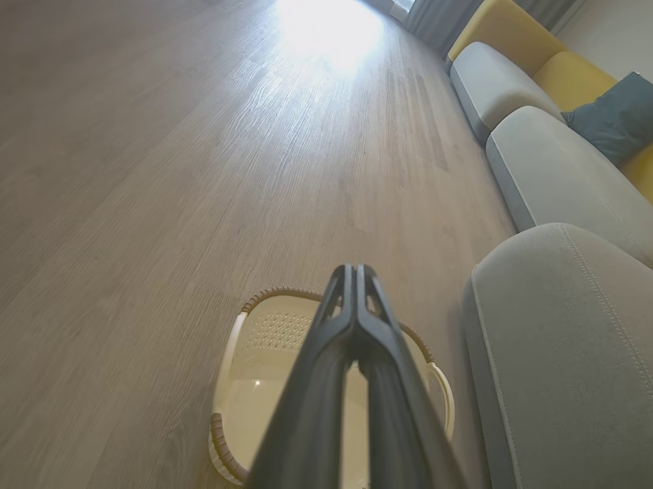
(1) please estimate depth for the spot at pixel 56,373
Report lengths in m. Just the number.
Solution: 0.436
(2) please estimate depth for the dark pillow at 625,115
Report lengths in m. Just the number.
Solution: 1.408
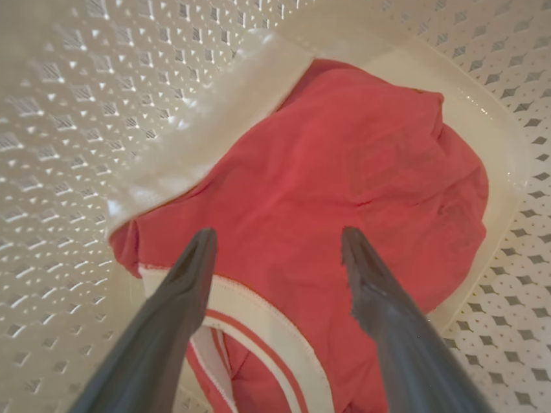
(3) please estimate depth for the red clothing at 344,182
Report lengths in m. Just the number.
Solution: 0.147
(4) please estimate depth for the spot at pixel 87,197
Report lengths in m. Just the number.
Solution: 0.143
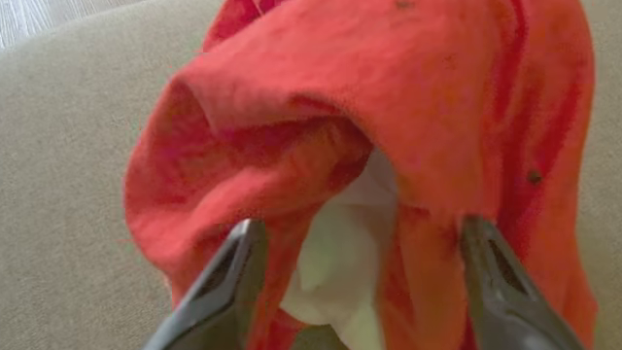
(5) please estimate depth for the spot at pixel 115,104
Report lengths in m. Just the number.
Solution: 0.320
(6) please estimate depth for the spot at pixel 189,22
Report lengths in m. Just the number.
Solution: 0.366
